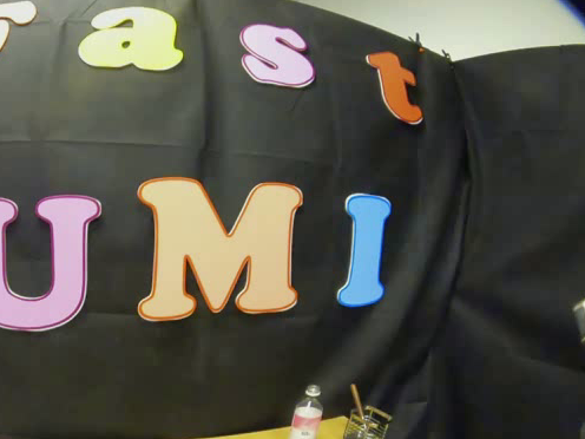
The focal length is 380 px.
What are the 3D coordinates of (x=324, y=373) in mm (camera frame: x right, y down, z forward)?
(101, 395, 835)

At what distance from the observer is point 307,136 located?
836 mm

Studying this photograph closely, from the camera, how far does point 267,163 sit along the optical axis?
2.548ft

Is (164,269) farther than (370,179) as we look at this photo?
No

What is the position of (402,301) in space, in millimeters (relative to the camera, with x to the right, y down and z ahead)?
(301, 217, 948)

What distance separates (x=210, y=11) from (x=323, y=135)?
436 millimetres

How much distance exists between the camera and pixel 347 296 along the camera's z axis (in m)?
0.856

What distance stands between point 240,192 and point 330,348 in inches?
17.68

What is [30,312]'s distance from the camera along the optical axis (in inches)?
20.98

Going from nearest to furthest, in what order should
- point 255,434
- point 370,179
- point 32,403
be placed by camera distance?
point 32,403 → point 255,434 → point 370,179

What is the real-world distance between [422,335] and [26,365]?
99.9 cm

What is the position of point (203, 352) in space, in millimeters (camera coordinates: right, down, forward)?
(-167, 299, 693)

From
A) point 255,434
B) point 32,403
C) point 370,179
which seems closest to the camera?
point 32,403

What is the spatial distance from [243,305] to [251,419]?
311 mm

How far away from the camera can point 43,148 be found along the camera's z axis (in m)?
0.579

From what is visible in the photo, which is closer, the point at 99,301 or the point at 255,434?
the point at 99,301

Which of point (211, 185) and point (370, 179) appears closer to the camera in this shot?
point (211, 185)

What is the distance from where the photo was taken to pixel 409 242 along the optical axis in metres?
0.969

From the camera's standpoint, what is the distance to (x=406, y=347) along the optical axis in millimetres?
968

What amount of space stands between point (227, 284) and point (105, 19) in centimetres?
72.5

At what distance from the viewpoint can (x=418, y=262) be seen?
97.5 centimetres

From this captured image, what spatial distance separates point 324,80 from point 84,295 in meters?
0.787

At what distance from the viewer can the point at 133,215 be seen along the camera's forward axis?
0.631m
